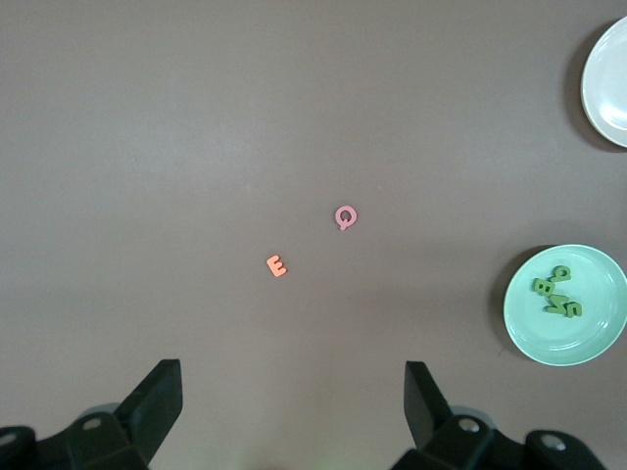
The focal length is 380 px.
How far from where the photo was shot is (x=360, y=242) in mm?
611

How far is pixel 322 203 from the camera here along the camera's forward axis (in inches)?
23.77

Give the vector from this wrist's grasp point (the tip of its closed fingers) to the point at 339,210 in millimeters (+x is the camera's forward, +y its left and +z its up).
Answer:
(433, -46, 108)

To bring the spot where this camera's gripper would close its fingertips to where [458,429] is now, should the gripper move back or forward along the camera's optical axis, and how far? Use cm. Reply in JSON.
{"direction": "back", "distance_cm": 6.1}

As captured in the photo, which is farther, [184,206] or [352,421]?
[352,421]

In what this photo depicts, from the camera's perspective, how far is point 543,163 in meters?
0.592

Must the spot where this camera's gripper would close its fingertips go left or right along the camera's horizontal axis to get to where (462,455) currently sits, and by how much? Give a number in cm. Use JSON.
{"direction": "right", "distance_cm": 4.6}

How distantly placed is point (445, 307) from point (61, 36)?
738mm

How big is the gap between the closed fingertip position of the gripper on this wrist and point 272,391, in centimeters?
52.5

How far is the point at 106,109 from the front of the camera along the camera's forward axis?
58.9cm

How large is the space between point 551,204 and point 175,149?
0.601 meters

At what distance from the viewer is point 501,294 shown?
24.39 inches

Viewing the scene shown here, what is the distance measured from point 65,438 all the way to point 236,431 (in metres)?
0.629

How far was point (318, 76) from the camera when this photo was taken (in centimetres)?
58.0

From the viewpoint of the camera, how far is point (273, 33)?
1.878ft

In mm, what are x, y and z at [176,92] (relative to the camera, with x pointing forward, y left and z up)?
(585, 217, 227)

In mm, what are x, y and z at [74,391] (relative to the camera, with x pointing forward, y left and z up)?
(651, 418, -263)

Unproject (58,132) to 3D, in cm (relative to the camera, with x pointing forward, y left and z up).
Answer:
(59.5, 40.8, 16.8)

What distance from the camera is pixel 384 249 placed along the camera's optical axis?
0.612 metres

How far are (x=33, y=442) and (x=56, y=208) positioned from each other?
2.048 feet

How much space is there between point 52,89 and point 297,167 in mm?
400

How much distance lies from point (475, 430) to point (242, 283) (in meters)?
0.546

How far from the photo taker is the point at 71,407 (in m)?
0.655

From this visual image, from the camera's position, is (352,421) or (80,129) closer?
(80,129)
